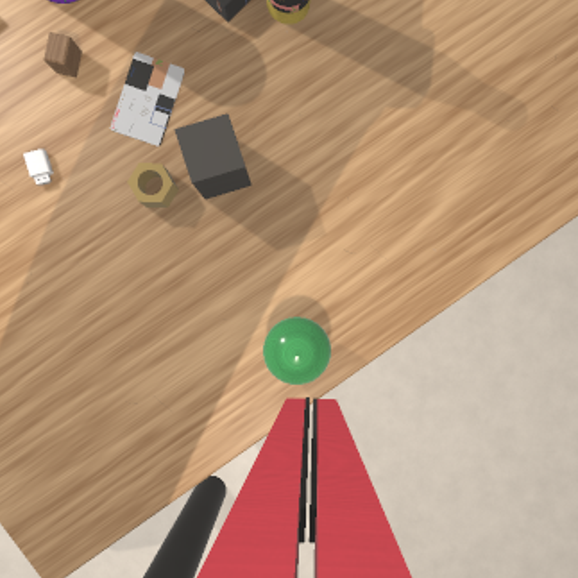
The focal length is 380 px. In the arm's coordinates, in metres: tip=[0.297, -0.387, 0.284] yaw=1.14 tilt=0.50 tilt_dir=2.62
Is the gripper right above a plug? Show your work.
Plug: at (38, 167)
Going straight down, the gripper lands at: (299, 342)
Offset right in the image: about -0.269 m
Offset up in the image: about 0.166 m
Image right, in the arm's axes = (cos(yaw), sin(yaw)) = (cos(1.14), sin(1.14)) = (0.418, 0.909)
Image up, in the arm's axes = (-sin(yaw), cos(yaw)) = (-0.909, 0.418)
Move = offset right * image right + offset up * image up = -0.269 * (0.418, 0.909) + 0.166 * (-0.909, 0.418) = (-0.263, -0.175) m
Target = tip + move = (0.297, -0.387) + (-0.263, -0.175) = (0.034, -0.562) m
Distance to move = sqrt((-0.263)^2 + (-0.175)^2) = 0.316 m
Lined up (within 0.02 m)? 0.316 >= 0.02, so no
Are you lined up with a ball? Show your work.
Ball: at (297, 351)
Going straight down, the gripper lands at: (299, 342)
Offset right in the image: about -0.001 m
Offset up in the image: about -0.008 m
Image right, in the arm's axes = (cos(yaw), sin(yaw)) = (cos(1.14), sin(1.14)) = (0.418, 0.909)
Image up, in the arm's axes = (-sin(yaw), cos(yaw)) = (-0.909, 0.418)
Move = offset right * image right + offset up * image up = -0.001 * (0.418, 0.909) + (-0.008) * (-0.909, 0.418) = (0.007, -0.004) m
Target = tip + move = (0.297, -0.387) + (0.007, -0.004) = (0.304, -0.391) m
Distance to move = sqrt(0.007^2 + (-0.004)^2) = 0.008 m
Lined up (within 0.02 m)? 0.008 < 0.02, so yes
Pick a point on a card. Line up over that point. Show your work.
Card: at (147, 99)
Going straight down, the gripper lands at: (299, 342)
Offset right in the image: about -0.165 m
Offset up in the image: about 0.244 m
Image right, in the arm's axes = (cos(yaw), sin(yaw)) = (cos(1.14), sin(1.14)) = (0.418, 0.909)
Image up, in the arm's axes = (-sin(yaw), cos(yaw)) = (-0.909, 0.418)
Move = offset right * image right + offset up * image up = -0.165 * (0.418, 0.909) + 0.244 * (-0.909, 0.418) = (-0.291, -0.048) m
Target = tip + move = (0.297, -0.387) + (-0.291, -0.048) = (0.006, -0.435) m
Distance to move = sqrt((-0.291)^2 + (-0.048)^2) = 0.295 m
Already lined up (within 0.02 m)? 0.295 >= 0.02, so no
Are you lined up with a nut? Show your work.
Nut: at (142, 181)
Going straight down, the gripper lands at: (299, 342)
Offset right in the image: about -0.164 m
Offset up in the image: about 0.156 m
Image right, in the arm's axes = (cos(yaw), sin(yaw)) = (cos(1.14), sin(1.14)) = (0.418, 0.909)
Image up, in the arm's axes = (-sin(yaw), cos(yaw)) = (-0.909, 0.418)
Move = offset right * image right + offset up * image up = -0.164 * (0.418, 0.909) + 0.156 * (-0.909, 0.418) = (-0.210, -0.084) m
Target = tip + move = (0.297, -0.387) + (-0.210, -0.084) = (0.087, -0.471) m
Distance to move = sqrt((-0.210)^2 + (-0.084)^2) = 0.226 m
Lined up (within 0.02 m)? 0.226 >= 0.02, so no
